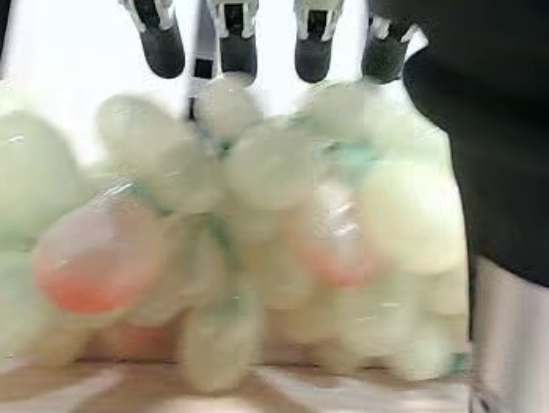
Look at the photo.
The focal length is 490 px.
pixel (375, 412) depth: 12.1 centimeters
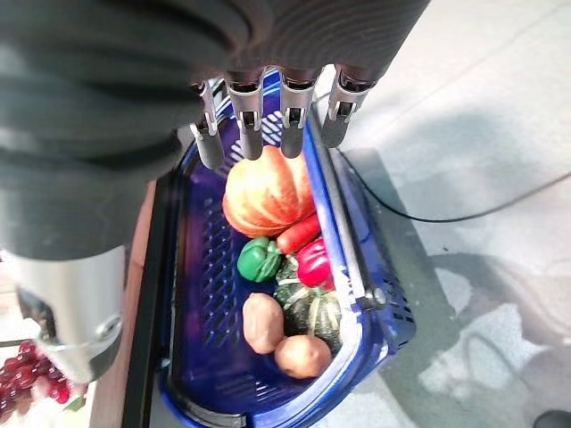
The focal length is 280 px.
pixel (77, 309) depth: 6.2 centimeters
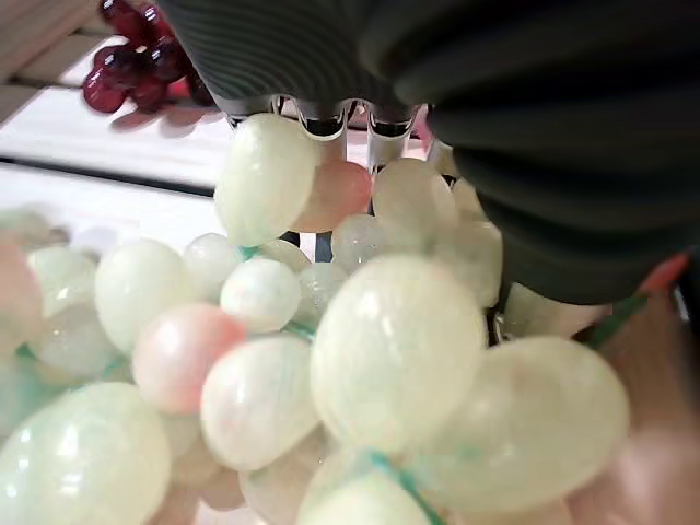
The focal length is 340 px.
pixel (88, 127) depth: 20.4 centimeters
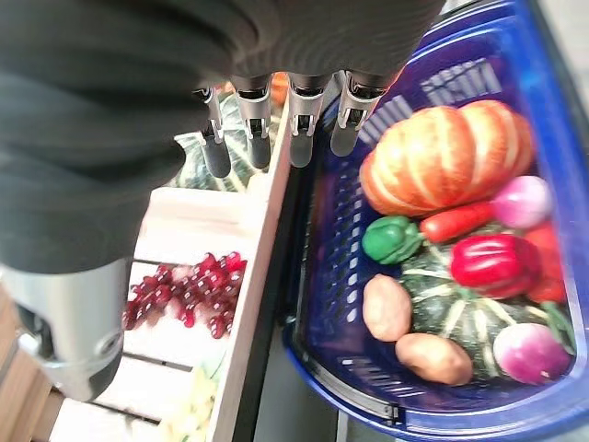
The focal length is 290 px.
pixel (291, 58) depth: 8.1 centimeters
